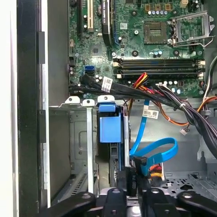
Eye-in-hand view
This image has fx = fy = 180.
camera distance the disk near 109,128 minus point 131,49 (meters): -0.14
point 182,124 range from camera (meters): 0.31
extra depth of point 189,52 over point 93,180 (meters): 0.13
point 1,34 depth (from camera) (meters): 0.36
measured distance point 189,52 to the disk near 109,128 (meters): 0.23
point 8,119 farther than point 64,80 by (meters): 0.07
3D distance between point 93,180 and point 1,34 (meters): 0.34
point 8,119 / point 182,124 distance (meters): 0.33
